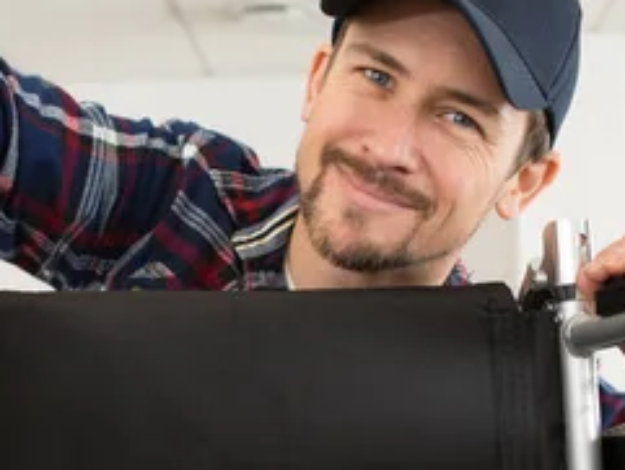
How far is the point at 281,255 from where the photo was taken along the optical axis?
122cm

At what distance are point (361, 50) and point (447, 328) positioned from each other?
0.33 meters

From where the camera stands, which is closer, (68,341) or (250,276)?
(68,341)

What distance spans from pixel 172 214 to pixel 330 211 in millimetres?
171

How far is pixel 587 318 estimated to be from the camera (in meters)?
0.89

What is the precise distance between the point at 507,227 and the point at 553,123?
289cm

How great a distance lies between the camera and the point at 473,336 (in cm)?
92

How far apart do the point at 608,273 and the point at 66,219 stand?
1.76 feet

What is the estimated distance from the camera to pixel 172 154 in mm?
1220

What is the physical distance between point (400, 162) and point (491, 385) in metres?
0.28

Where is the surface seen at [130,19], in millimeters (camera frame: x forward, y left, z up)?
(3724, 526, 621)

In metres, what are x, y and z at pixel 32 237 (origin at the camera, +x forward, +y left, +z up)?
(1.21, 0.27, 0.00)

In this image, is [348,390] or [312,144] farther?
[312,144]

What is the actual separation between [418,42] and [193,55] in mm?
3039

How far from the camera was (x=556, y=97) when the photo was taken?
3.77 feet

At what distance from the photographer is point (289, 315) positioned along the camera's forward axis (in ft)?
3.01

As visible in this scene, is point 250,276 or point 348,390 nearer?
point 348,390

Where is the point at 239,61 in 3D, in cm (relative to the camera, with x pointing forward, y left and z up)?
(416, 24, 56)

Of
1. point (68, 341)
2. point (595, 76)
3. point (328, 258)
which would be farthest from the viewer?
point (595, 76)

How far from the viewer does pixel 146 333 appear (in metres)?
0.90

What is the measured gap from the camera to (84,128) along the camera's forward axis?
1137 mm

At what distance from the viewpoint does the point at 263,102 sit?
433 centimetres

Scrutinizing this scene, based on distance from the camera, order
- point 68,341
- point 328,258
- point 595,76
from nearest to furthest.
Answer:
point 68,341
point 328,258
point 595,76
